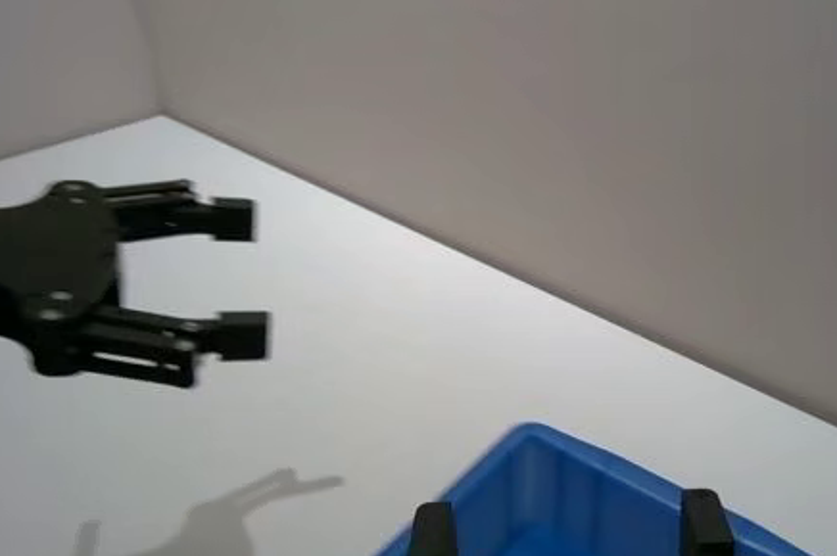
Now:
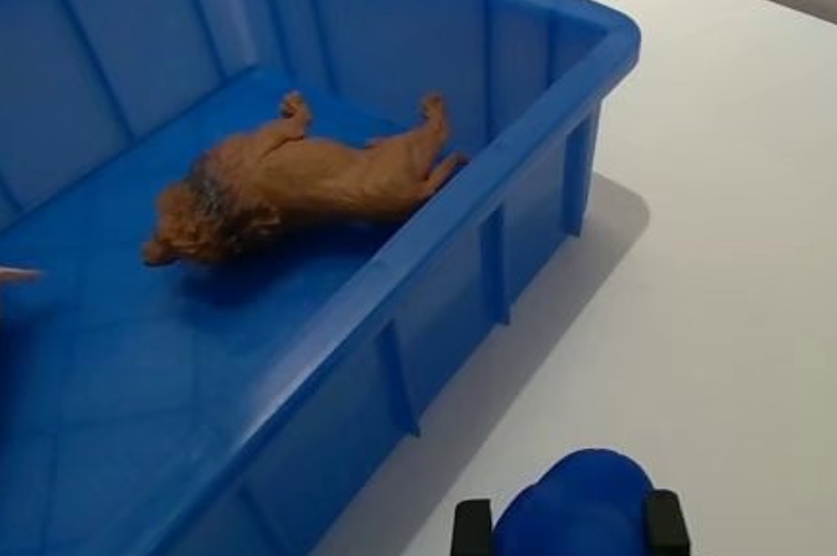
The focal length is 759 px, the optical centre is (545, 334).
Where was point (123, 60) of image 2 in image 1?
[469, 551]
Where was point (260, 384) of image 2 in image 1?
out of view
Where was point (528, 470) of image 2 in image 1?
out of view
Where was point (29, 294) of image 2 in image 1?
out of view
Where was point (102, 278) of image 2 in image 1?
out of view
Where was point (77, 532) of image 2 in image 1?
out of view
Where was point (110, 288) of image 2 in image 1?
out of view
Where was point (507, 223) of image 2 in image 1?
out of view
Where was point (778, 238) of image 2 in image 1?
out of view
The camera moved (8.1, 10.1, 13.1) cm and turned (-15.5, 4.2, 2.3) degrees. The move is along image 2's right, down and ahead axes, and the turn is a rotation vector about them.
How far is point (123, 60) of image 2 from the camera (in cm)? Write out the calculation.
In image 1: (469, 551)
Lens distortion: small
Corrected for the turn = (469, 551) rotated by (15.5, -4.2, -2.3) degrees = (421, 345)
Disparity in x = 421 - 123 = 298 px
Pixels from centre = 421 - 545 = -124 px
Depth = (focal length * move right - pixels from centre * move ahead) / disparity = (759 * 8.1 - (-124) * 13.1) / 298 = (6147.9 - (-1624.4)) / 298 = 7772.3 / 298 = 26.1 cm
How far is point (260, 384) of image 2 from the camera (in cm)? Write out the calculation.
In image 1: out of view, so can't triangulate
Depth by eye ≈ 14.0 cm
